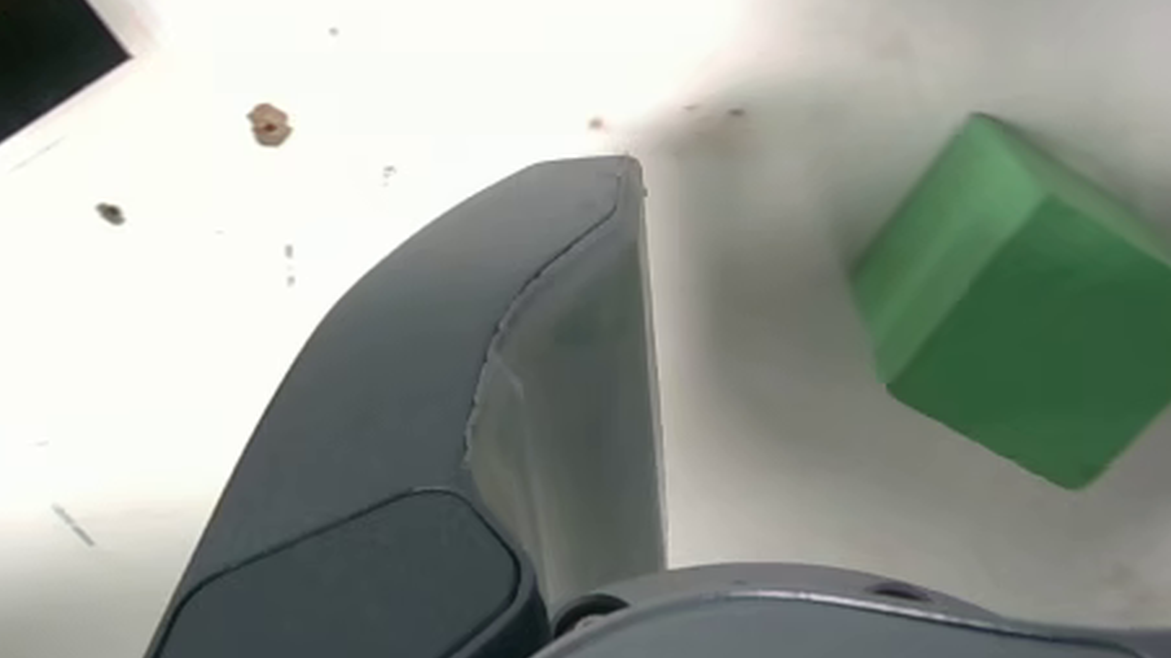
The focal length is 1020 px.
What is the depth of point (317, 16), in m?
0.17
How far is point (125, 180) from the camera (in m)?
0.19
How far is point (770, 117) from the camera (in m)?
0.18
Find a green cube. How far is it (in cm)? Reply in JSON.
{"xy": [1042, 306], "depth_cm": 14.8}
